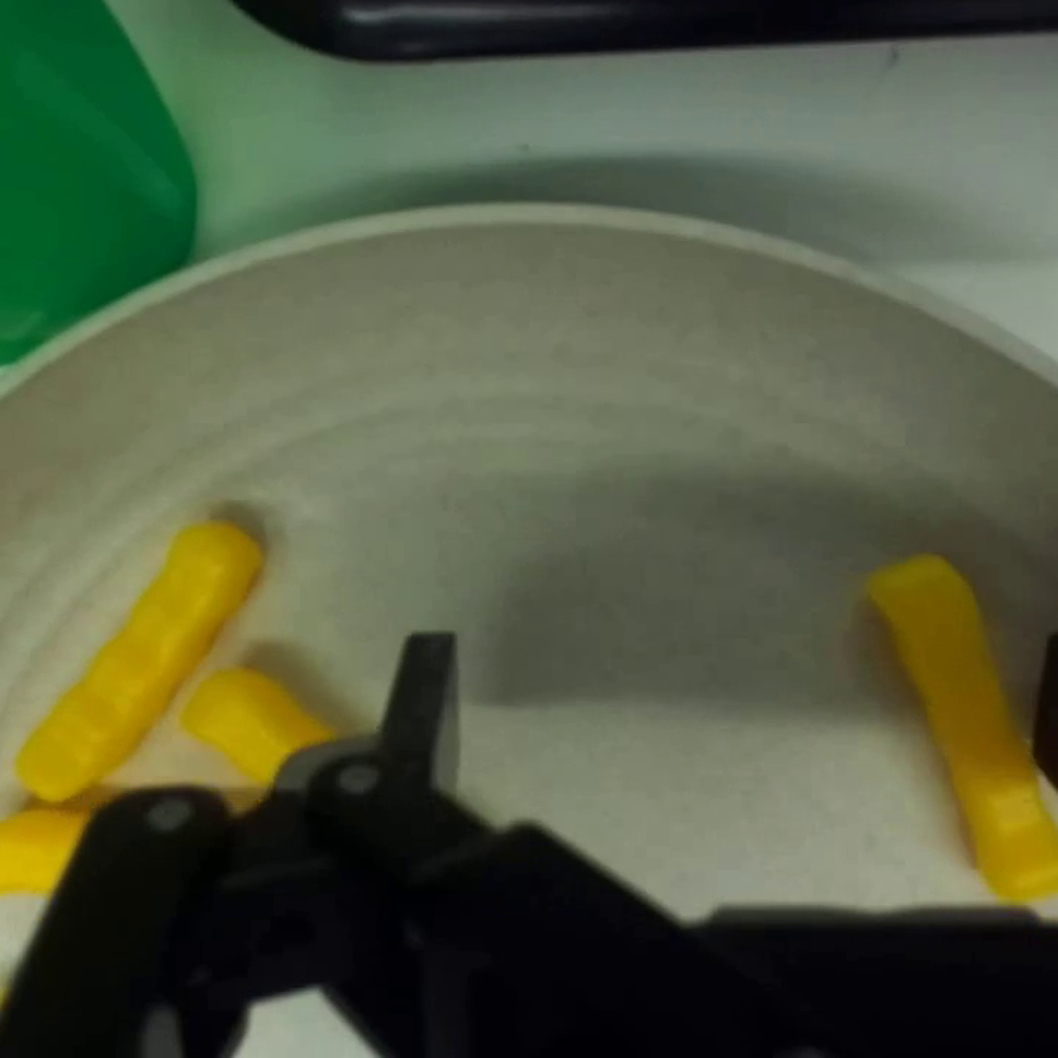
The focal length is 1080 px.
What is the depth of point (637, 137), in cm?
17.5
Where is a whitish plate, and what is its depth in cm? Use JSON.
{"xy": [531, 243], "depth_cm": 14.4}
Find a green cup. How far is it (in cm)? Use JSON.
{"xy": [74, 206], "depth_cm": 13.5}
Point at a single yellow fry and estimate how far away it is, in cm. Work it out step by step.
Location: (972, 720)
Edges: (906, 561), (1042, 899)
Size in pixels = √((1042 − 906)² + (899 − 561)²) = 364 px
Actual size ≈ 5.6 cm
Distance = focal length × actual size / size in pixels = 1080 × 5.6 / 364 = 16.6 cm
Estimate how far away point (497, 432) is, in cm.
17.0
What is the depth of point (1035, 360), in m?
0.142
